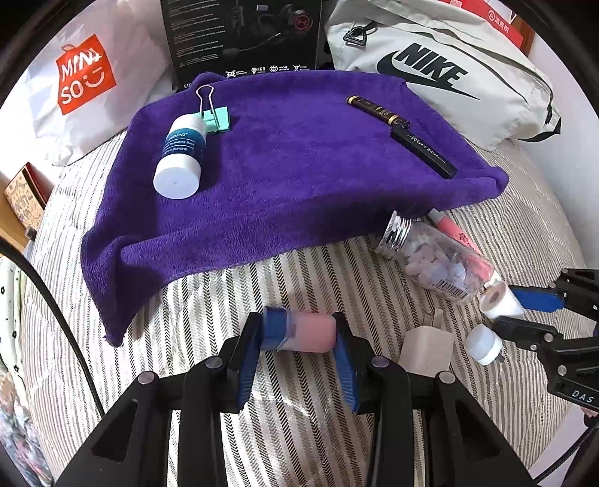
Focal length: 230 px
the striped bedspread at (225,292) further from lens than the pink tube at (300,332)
Yes.
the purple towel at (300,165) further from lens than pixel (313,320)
Yes.
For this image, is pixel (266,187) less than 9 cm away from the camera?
No.
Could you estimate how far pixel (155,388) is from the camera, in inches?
Its depth is about 2.4 in.
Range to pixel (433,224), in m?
It's 0.163 m away.
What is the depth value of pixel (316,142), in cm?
I'd estimate 19.1 cm.
